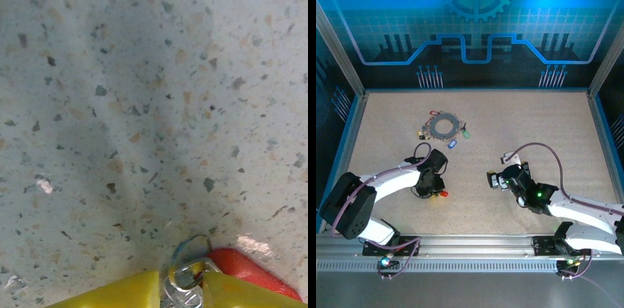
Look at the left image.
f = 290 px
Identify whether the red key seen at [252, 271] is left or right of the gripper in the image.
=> right
